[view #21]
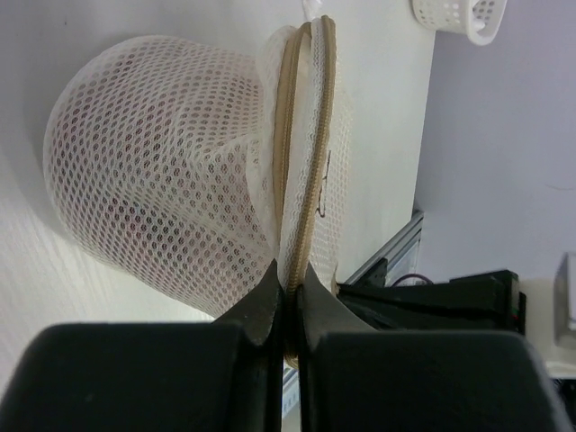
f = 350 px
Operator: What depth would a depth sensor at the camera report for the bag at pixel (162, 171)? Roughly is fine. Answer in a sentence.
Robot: The camera is separated from the bag at pixel (162, 171) by 16 centimeters.
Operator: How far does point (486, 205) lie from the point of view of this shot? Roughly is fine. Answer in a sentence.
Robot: Looking through the camera, point (486, 205) is about 72 centimeters away.
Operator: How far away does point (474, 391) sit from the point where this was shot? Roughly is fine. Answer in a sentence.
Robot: Judging by eye, point (474, 391) is 3 centimeters from the camera.
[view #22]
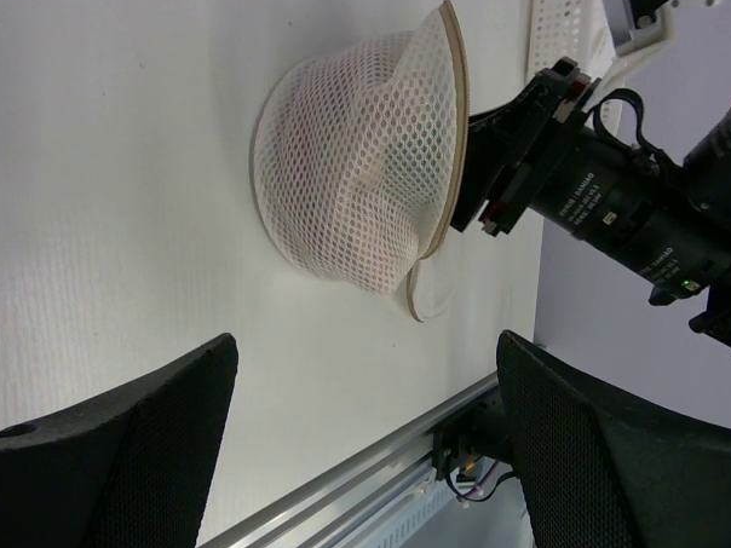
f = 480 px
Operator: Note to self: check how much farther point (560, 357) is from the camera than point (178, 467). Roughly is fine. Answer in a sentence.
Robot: Relative to the camera, point (560, 357) is deeper than point (178, 467) by 75 centimeters.
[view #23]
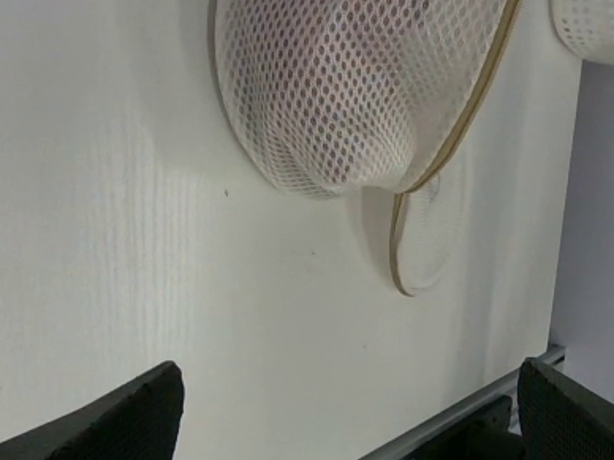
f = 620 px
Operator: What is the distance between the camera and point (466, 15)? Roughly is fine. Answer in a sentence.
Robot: From the viewpoint of this photo, point (466, 15) is 26 centimeters away.
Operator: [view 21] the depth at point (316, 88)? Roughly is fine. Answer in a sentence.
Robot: The photo places point (316, 88) at a depth of 12 centimeters.
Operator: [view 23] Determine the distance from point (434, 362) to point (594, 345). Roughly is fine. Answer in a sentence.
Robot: In the real scene, point (434, 362) and point (594, 345) are separated by 39 centimeters, point to point.
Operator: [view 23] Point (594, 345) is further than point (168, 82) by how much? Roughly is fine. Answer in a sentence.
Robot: The front-to-back separation from point (168, 82) back to point (594, 345) is 51 centimeters.
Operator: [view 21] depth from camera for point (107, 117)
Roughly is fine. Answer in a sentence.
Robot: Measured from the camera, point (107, 117) is 17 centimeters away.
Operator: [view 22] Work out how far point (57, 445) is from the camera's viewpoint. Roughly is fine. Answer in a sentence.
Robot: The distance between the lens and point (57, 445) is 6 centimeters.
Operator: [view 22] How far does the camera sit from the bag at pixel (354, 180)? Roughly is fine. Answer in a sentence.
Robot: The photo places the bag at pixel (354, 180) at a depth of 27 centimeters.
